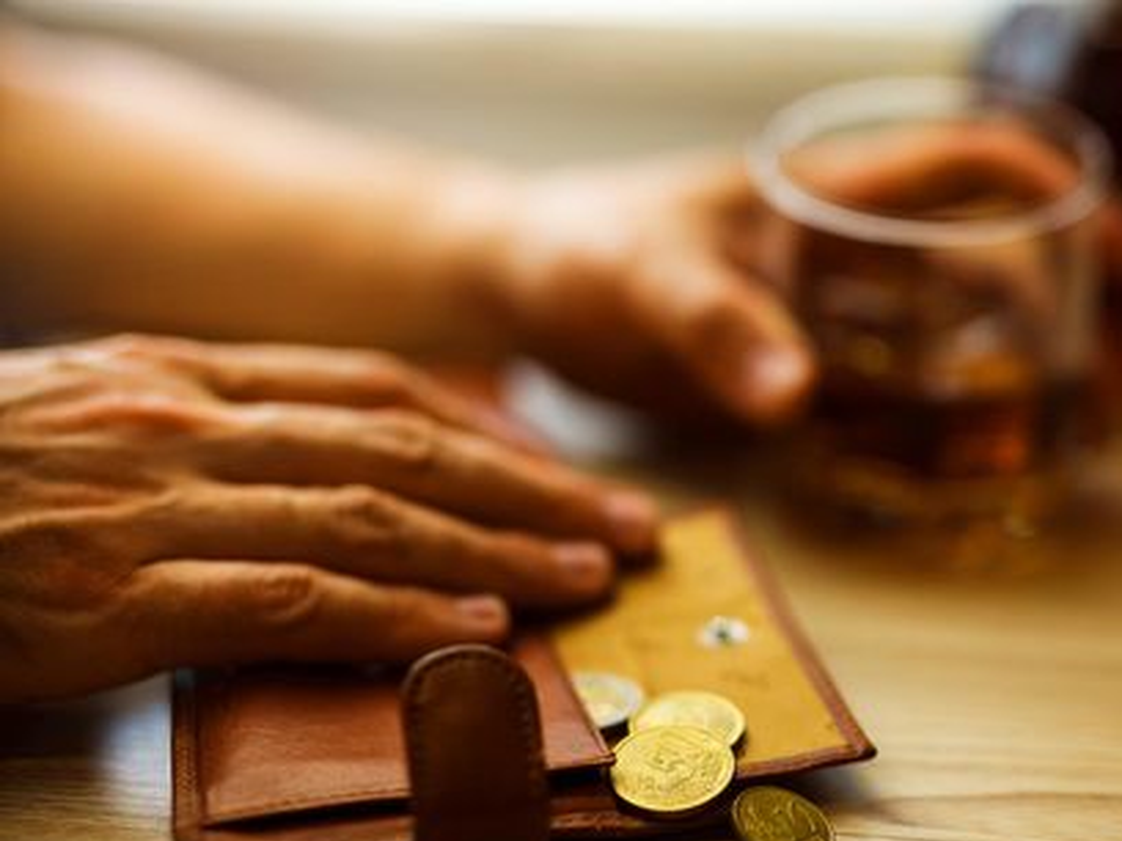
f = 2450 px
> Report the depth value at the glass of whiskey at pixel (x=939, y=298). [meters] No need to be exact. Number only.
0.56
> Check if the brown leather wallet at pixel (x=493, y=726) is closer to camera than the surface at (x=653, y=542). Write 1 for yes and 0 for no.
1
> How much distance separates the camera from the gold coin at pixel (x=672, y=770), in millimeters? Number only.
441
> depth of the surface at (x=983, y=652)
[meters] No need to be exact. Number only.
0.51
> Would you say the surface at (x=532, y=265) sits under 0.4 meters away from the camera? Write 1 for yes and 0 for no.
0
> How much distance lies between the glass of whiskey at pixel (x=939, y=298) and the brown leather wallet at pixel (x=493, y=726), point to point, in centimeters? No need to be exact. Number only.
19
